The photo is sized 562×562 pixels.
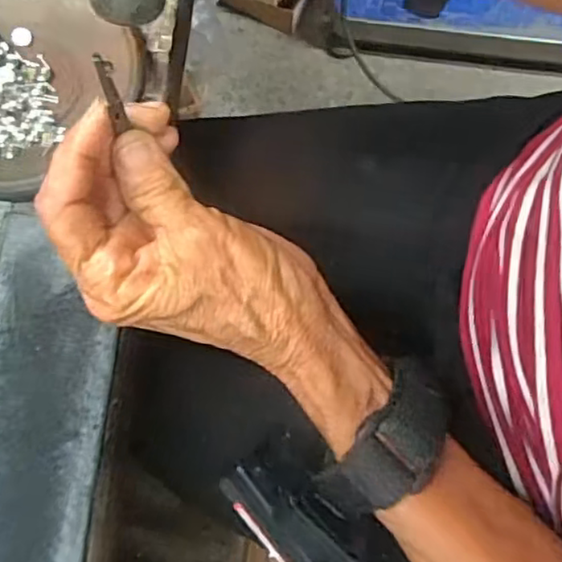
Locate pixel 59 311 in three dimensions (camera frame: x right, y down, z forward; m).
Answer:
(-0.092, 0.010, 0.264)

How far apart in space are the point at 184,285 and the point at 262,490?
3.54 inches

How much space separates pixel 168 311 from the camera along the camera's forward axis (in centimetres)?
22.6

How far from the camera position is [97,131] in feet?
0.697

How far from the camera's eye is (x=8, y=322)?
0.859ft

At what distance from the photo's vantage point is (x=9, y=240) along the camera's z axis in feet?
0.884

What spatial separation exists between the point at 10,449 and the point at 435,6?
23.3 centimetres

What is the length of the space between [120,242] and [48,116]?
102mm

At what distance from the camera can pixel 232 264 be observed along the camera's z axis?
223 millimetres

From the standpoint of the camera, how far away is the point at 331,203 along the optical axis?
410 mm

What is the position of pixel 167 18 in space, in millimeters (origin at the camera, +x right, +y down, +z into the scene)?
(-60, -138, 308)

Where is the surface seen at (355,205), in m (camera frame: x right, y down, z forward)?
(0.047, -0.052, 0.409)

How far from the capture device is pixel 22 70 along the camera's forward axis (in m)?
0.290

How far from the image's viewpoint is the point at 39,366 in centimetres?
26.0

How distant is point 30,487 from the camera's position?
0.249 metres
